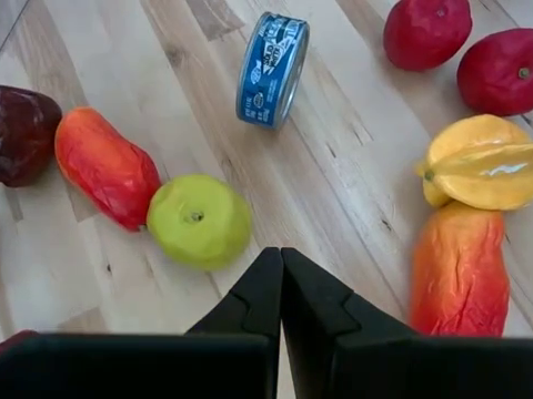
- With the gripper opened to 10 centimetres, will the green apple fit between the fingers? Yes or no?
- yes
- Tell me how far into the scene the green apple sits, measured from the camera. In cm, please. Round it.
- 24 centimetres
